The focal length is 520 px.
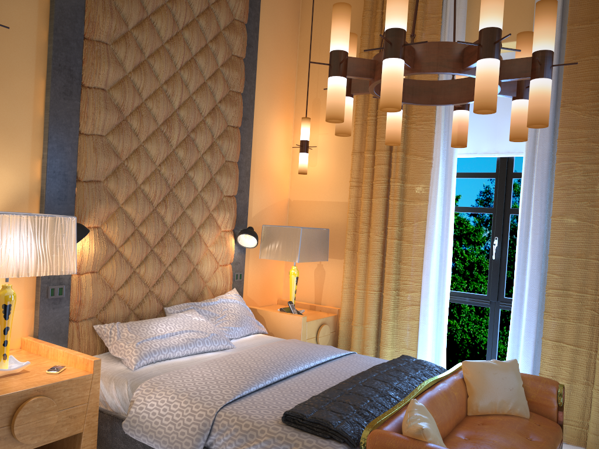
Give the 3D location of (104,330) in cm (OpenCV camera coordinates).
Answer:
(-125, 61, 332)

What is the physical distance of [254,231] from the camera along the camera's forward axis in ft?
14.6

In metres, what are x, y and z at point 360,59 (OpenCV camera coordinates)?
(0.28, -0.82, 2.41)

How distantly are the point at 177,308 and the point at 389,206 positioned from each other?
1946mm

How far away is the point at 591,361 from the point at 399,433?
6.81 ft

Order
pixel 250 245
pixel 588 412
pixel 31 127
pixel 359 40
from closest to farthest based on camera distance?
pixel 31 127 < pixel 588 412 < pixel 250 245 < pixel 359 40

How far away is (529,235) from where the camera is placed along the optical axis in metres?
3.94

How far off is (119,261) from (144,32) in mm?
1562

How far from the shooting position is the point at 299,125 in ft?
17.0

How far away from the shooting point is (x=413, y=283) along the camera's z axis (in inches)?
172

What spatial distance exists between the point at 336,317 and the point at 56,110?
2.91m

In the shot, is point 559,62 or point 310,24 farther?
point 310,24

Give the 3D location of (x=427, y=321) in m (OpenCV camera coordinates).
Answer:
(1.06, 0.71, 4.27)

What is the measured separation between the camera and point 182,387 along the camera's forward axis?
2754 millimetres

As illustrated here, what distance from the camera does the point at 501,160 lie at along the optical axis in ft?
14.3

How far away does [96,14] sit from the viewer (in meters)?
3.21

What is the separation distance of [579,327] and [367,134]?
2.25 metres

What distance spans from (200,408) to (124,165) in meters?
1.75

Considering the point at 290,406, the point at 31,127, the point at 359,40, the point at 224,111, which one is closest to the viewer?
the point at 290,406

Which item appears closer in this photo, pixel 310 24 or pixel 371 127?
pixel 371 127

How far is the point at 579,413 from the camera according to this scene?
3.68m

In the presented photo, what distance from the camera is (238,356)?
3.23m
